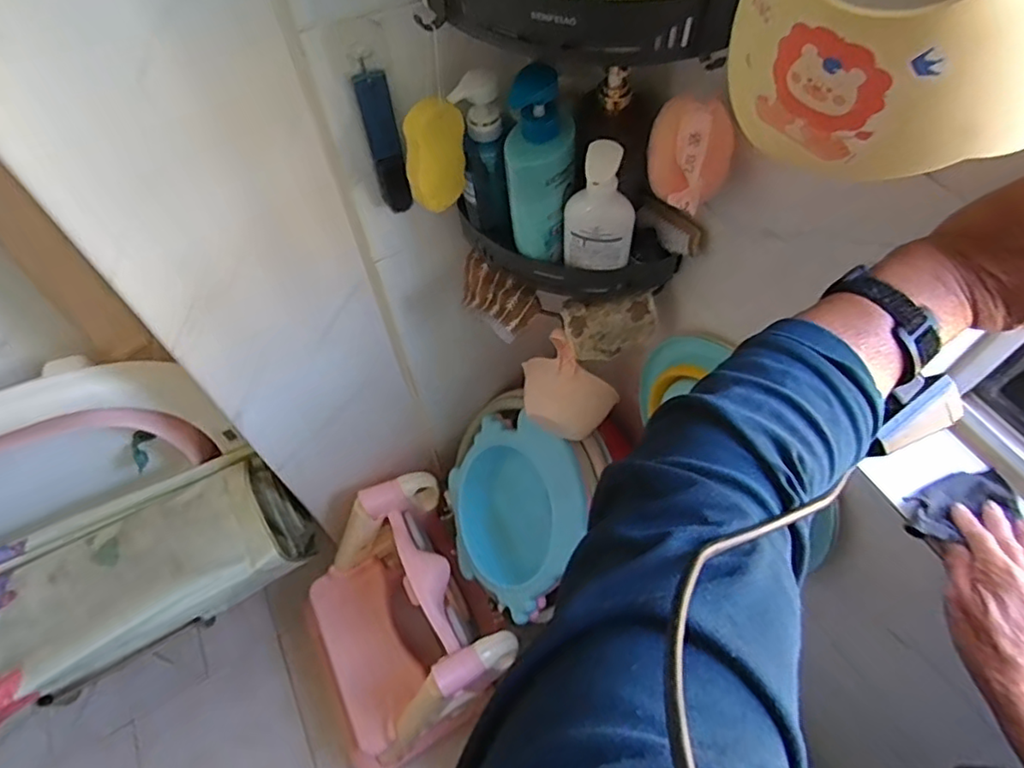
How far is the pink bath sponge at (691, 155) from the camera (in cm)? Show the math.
Opposite edges: (691, 96), (691, 215)
Real size across the line of sight ~ 10.6 cm
Size in pixels = 215 - 96 = 119 px
Focal length ~ 600 px
Depth = focal length * real size / size in pixels = 600 * 10.6 / 119 = 53.4 cm
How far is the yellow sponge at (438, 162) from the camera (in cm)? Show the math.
Opposite edges: (433, 96), (434, 212)
Real size across the line of sight ~ 11.4 cm
Size in pixels = sqrt((434 - 433)**2 + (212 - 96)**2) = 116 px
Depth = focal length * real size / size in pixels = 600 * 11.4 / 116 = 59.0 cm
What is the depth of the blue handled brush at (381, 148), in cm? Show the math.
Opposite edges: (363, 67), (400, 213)
Real size across the line of sight ~ 15.7 cm
Size in pixels = sqrt((400 - 363)**2 + (213 - 67)**2) = 151 px
Depth = focal length * real size / size in pixels = 600 * 15.7 / 151 = 62.4 cm
